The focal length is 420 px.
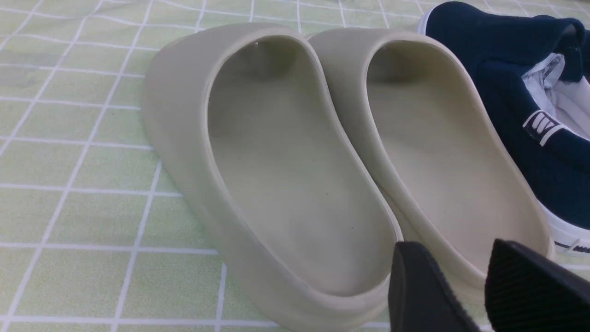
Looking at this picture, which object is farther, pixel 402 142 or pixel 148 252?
pixel 402 142

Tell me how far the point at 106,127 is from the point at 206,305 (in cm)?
14.7

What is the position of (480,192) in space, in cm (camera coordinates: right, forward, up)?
(11.5, 26.2, -1.4)

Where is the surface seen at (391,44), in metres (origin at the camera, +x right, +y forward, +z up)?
(0.060, 0.269, 0.081)

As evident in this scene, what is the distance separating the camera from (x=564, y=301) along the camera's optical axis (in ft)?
0.294

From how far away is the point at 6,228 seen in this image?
0.222 meters

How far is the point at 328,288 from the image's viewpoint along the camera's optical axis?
0.209m

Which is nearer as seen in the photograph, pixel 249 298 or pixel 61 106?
pixel 249 298

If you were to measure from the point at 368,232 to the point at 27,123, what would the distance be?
0.231 metres

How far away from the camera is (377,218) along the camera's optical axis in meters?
0.230

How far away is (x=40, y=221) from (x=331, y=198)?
16.1 cm

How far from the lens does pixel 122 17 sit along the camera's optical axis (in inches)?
15.00

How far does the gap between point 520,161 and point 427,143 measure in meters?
0.059

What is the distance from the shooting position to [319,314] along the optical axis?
0.194 metres

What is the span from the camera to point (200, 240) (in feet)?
0.767

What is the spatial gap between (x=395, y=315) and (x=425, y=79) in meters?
0.235

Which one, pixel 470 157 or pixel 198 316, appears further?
pixel 470 157

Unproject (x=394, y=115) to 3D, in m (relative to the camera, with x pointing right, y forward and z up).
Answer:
(0.073, 0.312, 0.042)

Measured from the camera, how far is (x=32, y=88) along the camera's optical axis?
300 millimetres

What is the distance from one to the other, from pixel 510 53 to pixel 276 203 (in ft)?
0.680

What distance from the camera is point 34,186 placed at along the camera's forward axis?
0.796ft
